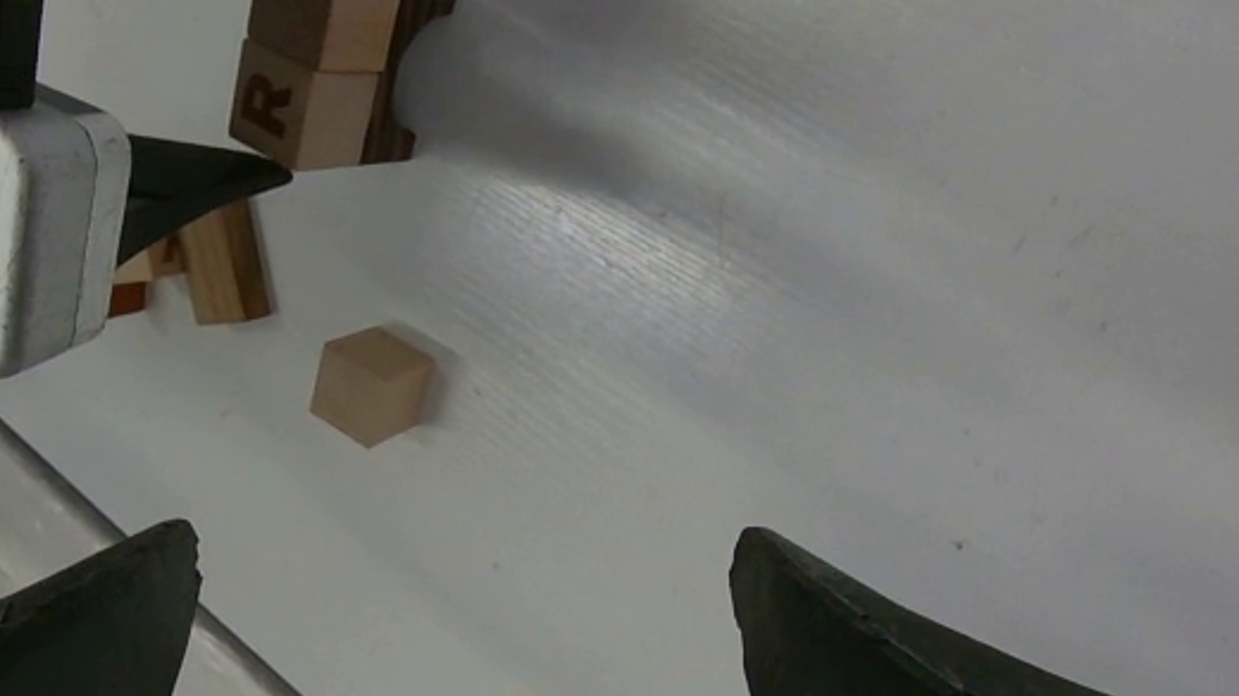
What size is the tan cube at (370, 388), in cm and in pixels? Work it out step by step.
Real size ≈ 4.2 cm
Endpoints: (353, 439), (389, 333)
Size in the image = √((389 − 353)² + (439 − 333)²) = 112 px
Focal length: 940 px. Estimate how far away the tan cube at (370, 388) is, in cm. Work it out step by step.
Depth = focal length × real size / size in the image = 940 × 4.2 / 112 = 35.2 cm
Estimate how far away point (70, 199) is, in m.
0.14
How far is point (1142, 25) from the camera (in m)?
0.21
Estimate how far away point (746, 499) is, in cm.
29.5
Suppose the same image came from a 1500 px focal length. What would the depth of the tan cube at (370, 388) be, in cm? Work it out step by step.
Depth = focal length × real size / size in the image = 1500 × 4.2 / 112 = 56.2 cm
